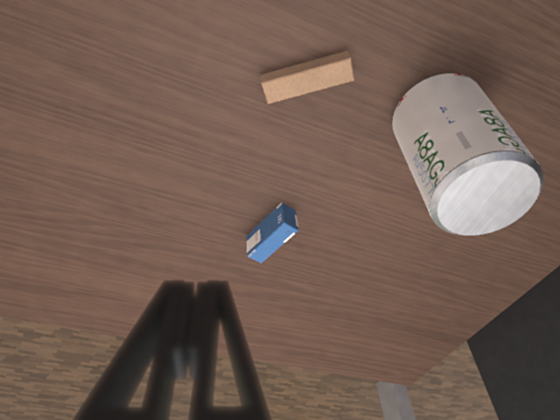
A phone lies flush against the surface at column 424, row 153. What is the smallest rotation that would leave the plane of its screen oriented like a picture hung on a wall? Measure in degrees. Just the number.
0

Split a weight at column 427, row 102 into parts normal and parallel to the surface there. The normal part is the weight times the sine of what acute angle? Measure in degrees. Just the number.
0

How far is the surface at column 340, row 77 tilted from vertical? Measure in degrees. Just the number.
90

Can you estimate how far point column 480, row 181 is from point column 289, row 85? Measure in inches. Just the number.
6

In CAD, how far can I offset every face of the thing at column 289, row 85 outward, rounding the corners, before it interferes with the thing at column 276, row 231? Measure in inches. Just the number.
4

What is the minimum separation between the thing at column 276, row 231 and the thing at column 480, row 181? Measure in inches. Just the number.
5

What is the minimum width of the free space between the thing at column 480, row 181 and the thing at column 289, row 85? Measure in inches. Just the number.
2

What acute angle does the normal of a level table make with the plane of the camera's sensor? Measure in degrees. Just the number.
47

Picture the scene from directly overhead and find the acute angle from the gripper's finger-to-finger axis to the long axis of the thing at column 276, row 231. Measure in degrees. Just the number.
53

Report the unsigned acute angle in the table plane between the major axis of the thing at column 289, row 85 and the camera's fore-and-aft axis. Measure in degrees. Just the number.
80

